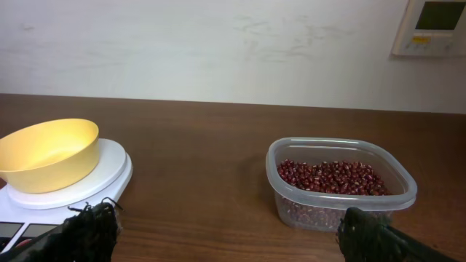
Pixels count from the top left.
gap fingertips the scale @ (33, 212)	11.7 inches
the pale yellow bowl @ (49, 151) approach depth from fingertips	8.8 inches
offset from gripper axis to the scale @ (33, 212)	9.1 inches to the left / 5.1 inches down
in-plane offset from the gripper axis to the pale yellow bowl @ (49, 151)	10.4 inches to the left / 3.8 inches down
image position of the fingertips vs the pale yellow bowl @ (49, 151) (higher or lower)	lower
